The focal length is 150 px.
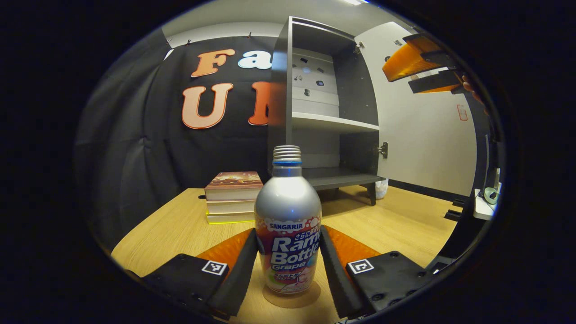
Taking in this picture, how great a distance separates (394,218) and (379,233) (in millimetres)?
61

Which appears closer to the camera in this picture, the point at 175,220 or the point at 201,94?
the point at 175,220

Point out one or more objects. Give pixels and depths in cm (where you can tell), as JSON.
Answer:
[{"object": "grey cabinet", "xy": [315, 103], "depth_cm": 30.3}, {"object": "round brown coaster", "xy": [291, 298]}, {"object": "silver bottle", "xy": [288, 225], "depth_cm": 7.3}, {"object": "wooden table", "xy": [171, 229]}, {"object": "white cabinet door", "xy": [423, 135]}]

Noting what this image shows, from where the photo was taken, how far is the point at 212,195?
0.177 meters

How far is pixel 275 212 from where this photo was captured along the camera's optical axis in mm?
74

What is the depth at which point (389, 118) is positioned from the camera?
0.591 feet

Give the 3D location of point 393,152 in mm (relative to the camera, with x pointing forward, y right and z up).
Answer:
(180, 165, 20)

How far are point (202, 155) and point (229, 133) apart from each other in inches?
4.05

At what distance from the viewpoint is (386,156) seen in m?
0.192

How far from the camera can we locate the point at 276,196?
0.253 feet

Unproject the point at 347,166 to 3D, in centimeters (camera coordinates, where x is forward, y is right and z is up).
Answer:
(30.2, 13.4, -0.7)

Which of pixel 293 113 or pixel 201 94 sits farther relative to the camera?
pixel 201 94

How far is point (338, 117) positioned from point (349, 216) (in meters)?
0.259

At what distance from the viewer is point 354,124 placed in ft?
0.618

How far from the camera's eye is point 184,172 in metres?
0.344

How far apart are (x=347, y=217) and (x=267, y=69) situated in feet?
1.548

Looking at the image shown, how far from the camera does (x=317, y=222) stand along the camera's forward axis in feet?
0.266

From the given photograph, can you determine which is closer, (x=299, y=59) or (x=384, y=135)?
(x=384, y=135)
